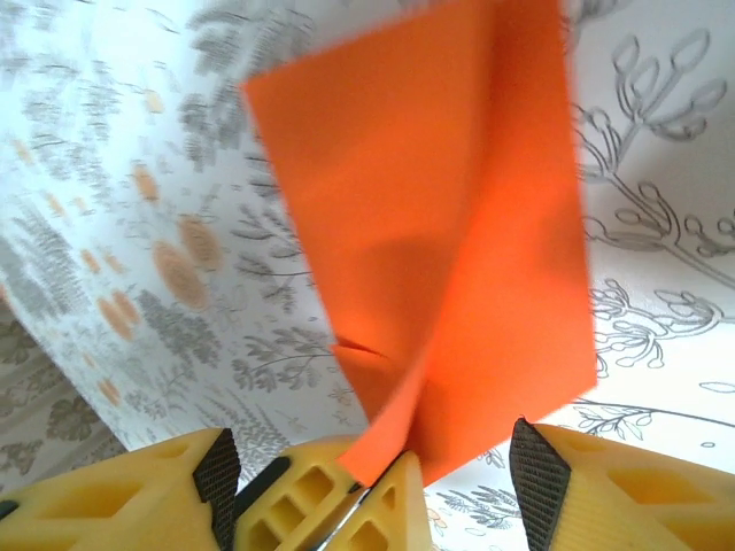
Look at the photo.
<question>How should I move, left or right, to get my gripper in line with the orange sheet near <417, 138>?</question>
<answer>right</answer>
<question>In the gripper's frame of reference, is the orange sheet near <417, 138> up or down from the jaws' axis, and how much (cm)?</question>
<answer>up by 5.5 cm</answer>
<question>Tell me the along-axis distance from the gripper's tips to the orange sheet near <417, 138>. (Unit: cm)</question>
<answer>about 4.9 cm</answer>
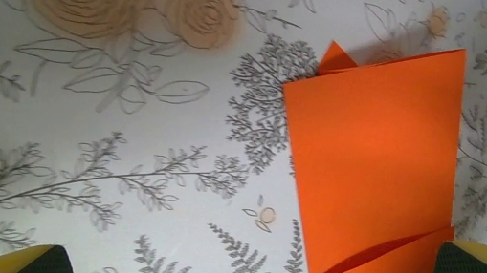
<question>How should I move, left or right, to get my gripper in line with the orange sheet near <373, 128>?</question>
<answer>right</answer>
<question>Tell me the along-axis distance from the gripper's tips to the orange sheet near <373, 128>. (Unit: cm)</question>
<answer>about 9.9 cm</answer>
